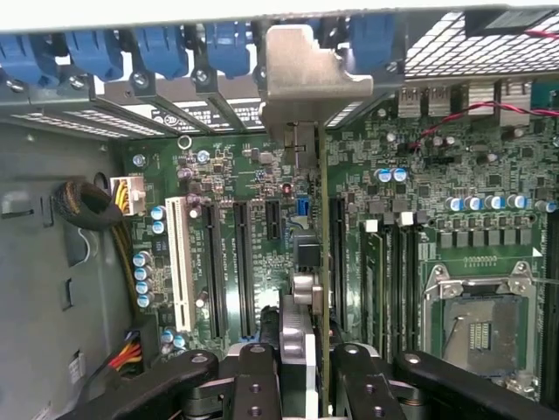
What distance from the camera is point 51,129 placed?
5.94 inches

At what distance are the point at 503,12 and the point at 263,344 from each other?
0.109 m

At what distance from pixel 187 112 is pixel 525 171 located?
213 mm

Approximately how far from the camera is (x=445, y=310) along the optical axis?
229 millimetres

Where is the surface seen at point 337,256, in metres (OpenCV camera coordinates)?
(0.038, 0.028, 0.222)

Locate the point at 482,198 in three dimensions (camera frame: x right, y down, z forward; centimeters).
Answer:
(13.3, -1.0, 22.3)

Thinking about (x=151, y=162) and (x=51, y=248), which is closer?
(x=51, y=248)

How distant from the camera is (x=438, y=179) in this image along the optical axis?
22.2 centimetres

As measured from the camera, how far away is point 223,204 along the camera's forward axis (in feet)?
0.735

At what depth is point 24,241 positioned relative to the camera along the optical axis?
14.4cm

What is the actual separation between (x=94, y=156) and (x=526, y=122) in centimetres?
24.6

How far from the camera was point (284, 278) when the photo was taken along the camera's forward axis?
0.228 m

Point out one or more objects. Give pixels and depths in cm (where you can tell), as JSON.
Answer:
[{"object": "CPU socket", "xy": [476, 323], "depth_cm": 23.0}, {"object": "gpu", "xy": [323, 220]}, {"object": "motherboard", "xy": [472, 176], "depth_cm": 22.1}]

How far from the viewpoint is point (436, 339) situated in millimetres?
232

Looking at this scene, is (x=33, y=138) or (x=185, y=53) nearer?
(x=185, y=53)

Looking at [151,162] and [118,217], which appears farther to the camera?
[151,162]

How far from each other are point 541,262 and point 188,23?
25.9cm

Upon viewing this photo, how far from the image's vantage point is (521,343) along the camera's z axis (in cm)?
23.1
